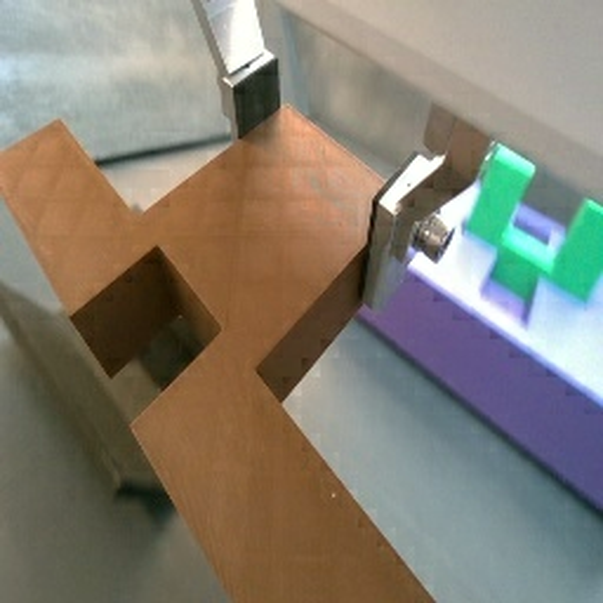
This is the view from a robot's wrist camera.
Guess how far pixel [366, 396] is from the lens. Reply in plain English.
9.8 inches or so.

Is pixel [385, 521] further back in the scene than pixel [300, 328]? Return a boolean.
True

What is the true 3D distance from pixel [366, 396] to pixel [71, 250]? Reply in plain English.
About 7.4 inches apart.

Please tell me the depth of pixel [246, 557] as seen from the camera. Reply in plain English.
The camera is 3.2 inches from pixel [246, 557].

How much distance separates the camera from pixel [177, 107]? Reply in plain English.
Estimated at 16.8 inches.

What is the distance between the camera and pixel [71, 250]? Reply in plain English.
I'd estimate 4.8 inches.

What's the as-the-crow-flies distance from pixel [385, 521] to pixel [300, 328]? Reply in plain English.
4.9 inches

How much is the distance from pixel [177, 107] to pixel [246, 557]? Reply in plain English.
I get 16.7 inches.

